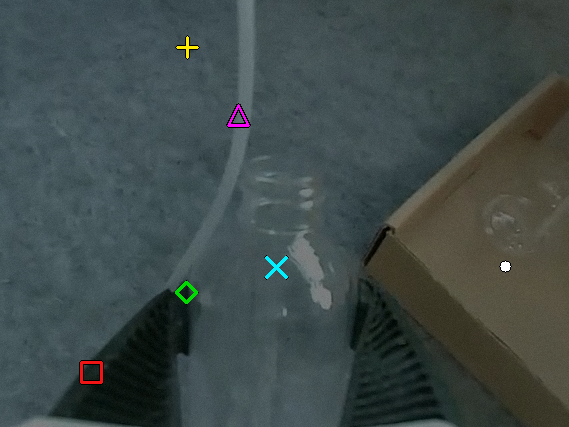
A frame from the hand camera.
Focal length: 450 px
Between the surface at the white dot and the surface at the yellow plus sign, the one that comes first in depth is the surface at the white dot.
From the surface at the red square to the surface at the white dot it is 8.1 in.
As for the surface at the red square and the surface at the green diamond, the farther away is the surface at the green diamond.
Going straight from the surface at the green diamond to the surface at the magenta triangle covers 6.5 in.
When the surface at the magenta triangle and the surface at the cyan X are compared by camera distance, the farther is the surface at the magenta triangle.
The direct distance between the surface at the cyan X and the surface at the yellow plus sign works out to 8.5 in.
